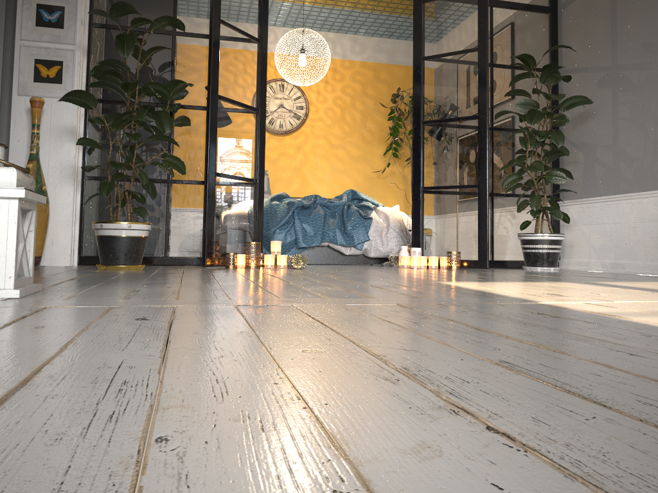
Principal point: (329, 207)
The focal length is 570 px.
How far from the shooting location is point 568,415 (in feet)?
1.90

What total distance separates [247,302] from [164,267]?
8.20 ft

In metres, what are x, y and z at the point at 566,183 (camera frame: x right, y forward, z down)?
(2.09, 5.01, -0.21)

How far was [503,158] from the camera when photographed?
4991 mm

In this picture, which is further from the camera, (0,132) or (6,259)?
(0,132)

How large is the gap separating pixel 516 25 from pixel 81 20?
11.9 feet

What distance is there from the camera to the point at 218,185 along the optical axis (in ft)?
13.2

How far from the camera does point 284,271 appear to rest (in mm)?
3700

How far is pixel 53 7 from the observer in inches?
159

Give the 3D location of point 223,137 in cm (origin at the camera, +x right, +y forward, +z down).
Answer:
(-76, 408, -50)

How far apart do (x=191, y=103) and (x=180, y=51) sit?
42 centimetres

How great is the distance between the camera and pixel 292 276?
118 inches

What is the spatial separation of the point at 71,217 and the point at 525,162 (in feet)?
11.8

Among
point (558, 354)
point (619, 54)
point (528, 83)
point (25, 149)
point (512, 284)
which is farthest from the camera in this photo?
point (528, 83)

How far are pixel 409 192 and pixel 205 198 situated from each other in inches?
164

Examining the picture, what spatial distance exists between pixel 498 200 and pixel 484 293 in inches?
118

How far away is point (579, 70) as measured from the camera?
192 inches

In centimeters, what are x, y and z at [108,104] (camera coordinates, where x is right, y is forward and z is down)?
(-164, 423, -77)

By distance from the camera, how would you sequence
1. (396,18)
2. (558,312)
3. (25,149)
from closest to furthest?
(558,312)
(25,149)
(396,18)

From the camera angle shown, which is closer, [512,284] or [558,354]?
[558,354]

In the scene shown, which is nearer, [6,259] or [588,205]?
[6,259]

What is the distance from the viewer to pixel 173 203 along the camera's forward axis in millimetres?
4302

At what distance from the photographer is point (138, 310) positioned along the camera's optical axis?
4.65 ft
